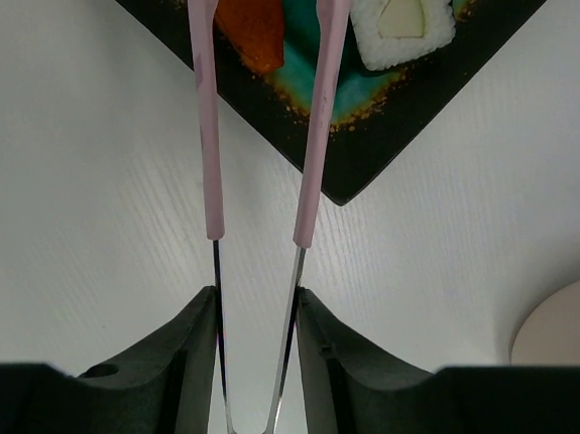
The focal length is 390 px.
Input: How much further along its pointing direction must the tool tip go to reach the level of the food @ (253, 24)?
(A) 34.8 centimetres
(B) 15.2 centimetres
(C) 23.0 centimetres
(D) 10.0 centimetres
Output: (D) 10.0 centimetres
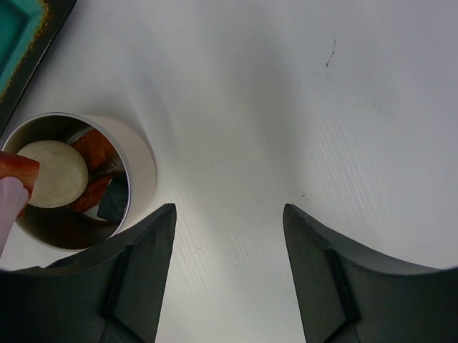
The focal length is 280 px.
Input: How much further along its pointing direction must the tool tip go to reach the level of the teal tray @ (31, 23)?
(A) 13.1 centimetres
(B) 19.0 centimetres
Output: (B) 19.0 centimetres
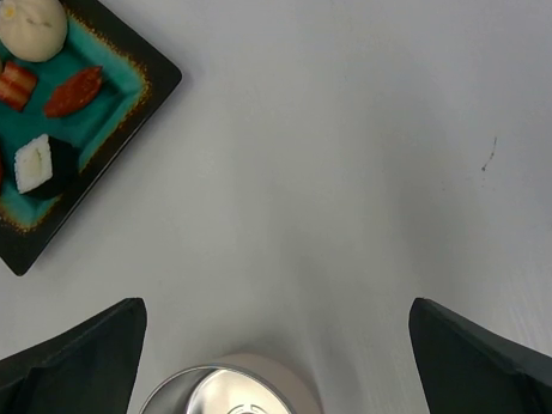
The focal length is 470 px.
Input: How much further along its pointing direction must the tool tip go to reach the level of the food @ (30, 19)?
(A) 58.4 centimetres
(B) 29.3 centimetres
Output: (B) 29.3 centimetres
